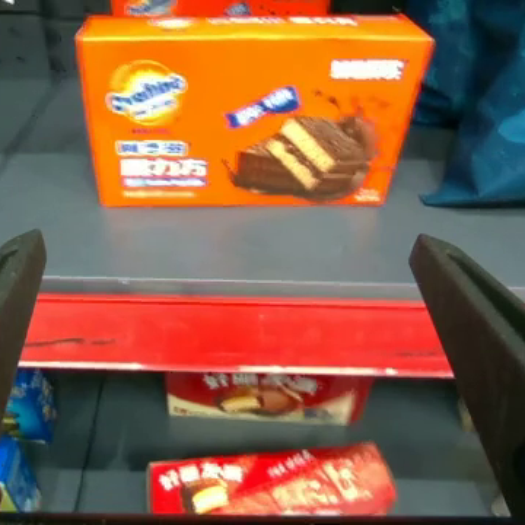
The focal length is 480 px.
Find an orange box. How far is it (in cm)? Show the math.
Pixel: (250, 108)
Endpoints: (86, 110), (410, 110)
Size in pixels = 410 - 86 = 324 px
True size: about 17.9 cm
Depth = focal length * true size / size in pixels = 480 * 17.9 / 324 = 26.5 cm
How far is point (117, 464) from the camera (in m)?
0.607
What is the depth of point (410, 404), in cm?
66.8
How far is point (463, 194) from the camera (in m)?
0.293
